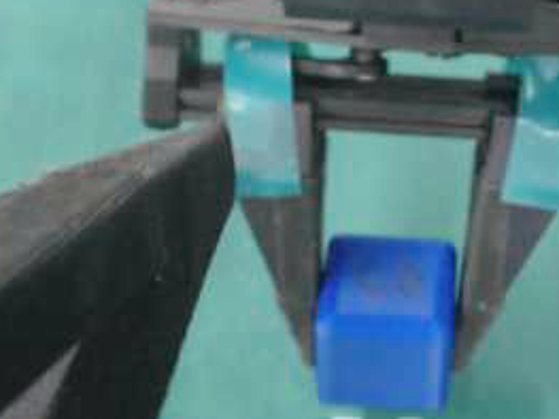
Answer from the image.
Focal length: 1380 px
Do you know how wide the block seen at (385, 324) is (m)? No need to be exact. Just the number.
=> 0.04
